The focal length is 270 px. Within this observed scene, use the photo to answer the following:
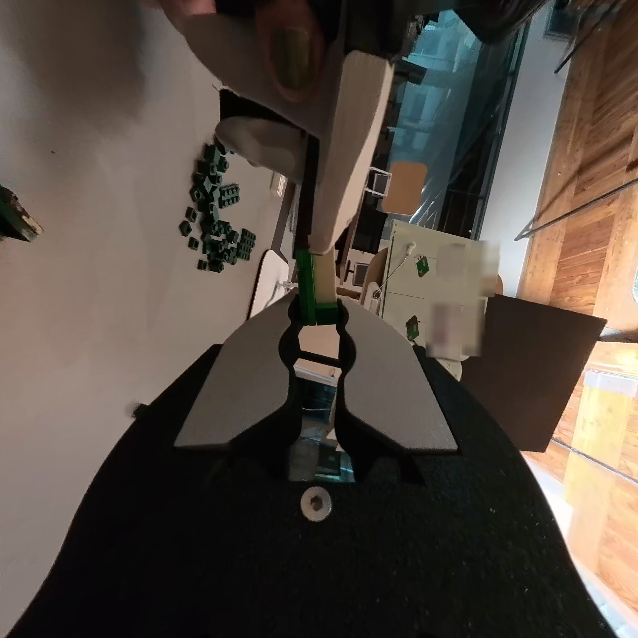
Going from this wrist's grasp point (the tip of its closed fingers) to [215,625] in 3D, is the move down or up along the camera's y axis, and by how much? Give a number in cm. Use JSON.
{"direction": "down", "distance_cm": 5.2}

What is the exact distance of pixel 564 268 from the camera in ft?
11.227

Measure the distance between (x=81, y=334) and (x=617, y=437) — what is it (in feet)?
11.902

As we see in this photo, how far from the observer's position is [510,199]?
3702 mm

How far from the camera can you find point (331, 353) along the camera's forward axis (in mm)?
3876

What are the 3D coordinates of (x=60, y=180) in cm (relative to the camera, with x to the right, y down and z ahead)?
(-10.5, -5.7, 10.9)

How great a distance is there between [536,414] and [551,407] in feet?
0.113

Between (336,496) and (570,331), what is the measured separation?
610mm

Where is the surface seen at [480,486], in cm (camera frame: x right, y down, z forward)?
(3.4, 3.5, 5.6)

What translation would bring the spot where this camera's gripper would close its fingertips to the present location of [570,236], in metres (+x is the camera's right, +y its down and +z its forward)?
(3.244, -1.056, 3.311)

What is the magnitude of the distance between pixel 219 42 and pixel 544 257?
184.49 inches

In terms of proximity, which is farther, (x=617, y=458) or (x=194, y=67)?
(x=617, y=458)

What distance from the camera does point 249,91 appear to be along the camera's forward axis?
8.3cm

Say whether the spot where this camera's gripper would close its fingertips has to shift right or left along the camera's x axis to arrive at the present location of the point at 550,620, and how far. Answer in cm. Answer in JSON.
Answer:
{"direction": "right", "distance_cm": 3.3}

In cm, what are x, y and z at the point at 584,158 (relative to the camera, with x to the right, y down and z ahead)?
(348.4, -211.2, 351.9)

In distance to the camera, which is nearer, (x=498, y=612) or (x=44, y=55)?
(x=498, y=612)

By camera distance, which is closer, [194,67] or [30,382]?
[30,382]

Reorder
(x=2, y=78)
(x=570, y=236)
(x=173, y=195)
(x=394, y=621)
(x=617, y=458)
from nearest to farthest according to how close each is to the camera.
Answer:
(x=394, y=621)
(x=2, y=78)
(x=173, y=195)
(x=617, y=458)
(x=570, y=236)

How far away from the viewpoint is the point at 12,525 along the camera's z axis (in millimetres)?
123

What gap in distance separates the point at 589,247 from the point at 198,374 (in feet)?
14.840

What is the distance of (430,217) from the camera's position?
3926mm

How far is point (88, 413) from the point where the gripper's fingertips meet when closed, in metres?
0.143

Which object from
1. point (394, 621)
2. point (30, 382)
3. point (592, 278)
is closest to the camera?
point (394, 621)

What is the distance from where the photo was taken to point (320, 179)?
8.5cm

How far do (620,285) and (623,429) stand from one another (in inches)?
49.26

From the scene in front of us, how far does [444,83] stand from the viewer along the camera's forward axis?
3.968 metres

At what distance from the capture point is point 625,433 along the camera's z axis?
7.603 ft
